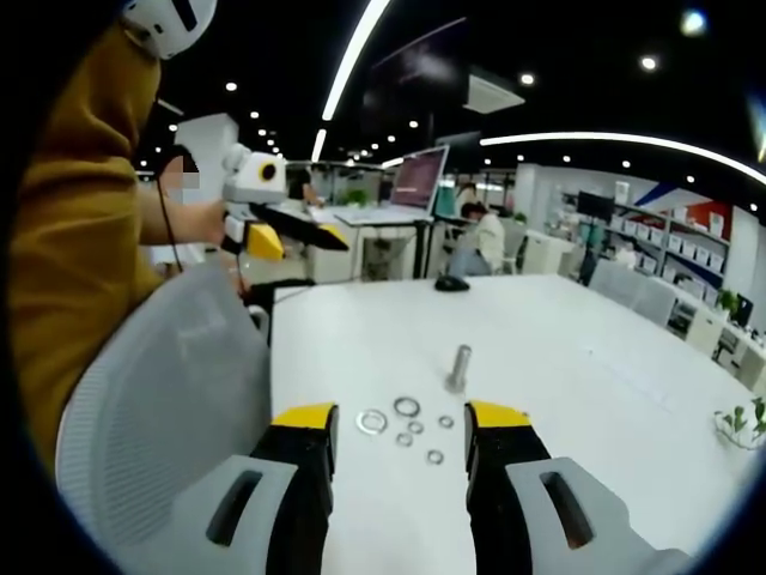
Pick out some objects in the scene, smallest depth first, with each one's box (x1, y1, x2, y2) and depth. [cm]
1. metal washer: [355, 410, 388, 435], 26.0 cm
2. metal washer: [394, 397, 420, 418], 29.2 cm
3. black computer mouse: [434, 276, 470, 292], 67.8 cm
4. computer monitor: [390, 146, 449, 213], 85.6 cm
5. computer monitor: [577, 192, 615, 222], 186.7 cm

